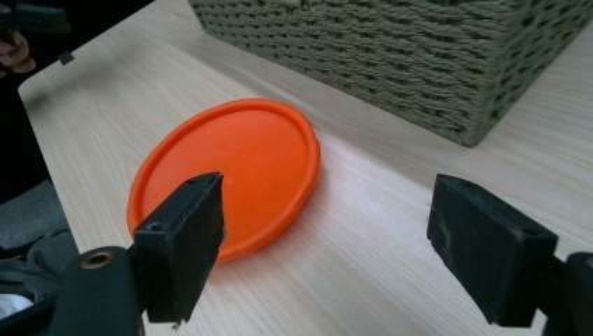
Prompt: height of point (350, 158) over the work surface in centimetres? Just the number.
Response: 0.0

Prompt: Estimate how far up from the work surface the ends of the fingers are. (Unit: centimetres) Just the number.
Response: 8.6

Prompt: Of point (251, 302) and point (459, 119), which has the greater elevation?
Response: point (459, 119)

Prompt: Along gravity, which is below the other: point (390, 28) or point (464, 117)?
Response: point (464, 117)

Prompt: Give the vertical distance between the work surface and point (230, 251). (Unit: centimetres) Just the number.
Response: 2.3

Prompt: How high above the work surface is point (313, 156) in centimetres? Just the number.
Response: 1.9

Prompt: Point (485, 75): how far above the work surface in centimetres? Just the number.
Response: 5.6

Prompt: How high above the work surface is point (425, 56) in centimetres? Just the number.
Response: 5.7

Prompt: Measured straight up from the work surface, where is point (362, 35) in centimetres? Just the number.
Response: 5.9

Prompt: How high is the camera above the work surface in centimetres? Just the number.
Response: 17.8

